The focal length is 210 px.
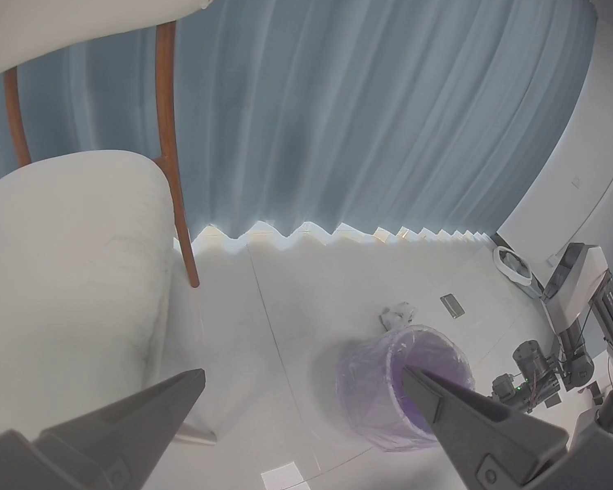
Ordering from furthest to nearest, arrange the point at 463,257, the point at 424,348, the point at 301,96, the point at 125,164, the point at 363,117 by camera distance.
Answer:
the point at 463,257
the point at 363,117
the point at 301,96
the point at 424,348
the point at 125,164

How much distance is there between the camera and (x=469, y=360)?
65.3cm

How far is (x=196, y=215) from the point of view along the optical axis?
64.7 cm

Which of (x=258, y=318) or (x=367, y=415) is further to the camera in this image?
(x=258, y=318)

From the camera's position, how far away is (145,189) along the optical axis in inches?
6.75

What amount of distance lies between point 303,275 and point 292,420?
46.3 centimetres

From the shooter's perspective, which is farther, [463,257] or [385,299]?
[463,257]

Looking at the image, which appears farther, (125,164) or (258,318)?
(258,318)

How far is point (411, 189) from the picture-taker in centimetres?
94.3

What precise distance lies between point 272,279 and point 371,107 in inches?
25.86

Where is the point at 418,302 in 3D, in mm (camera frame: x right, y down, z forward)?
(474, 235, 810)

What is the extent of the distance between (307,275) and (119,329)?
684 mm

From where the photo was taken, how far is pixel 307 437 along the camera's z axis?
0.373m

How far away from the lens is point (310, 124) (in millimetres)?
566

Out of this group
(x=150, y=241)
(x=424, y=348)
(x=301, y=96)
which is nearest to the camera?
(x=150, y=241)

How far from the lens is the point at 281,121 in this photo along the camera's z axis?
1.959 ft

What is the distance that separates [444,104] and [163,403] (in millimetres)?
1007

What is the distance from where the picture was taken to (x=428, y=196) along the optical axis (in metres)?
1.037

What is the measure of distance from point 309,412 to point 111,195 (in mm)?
559

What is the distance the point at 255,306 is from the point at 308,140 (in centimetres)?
51.3

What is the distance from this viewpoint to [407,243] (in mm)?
1138

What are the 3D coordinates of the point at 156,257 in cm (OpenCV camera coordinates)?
(-10.6, 0.7, 13.1)

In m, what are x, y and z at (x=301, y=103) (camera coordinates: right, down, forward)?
(-0.011, -0.407, 0.551)
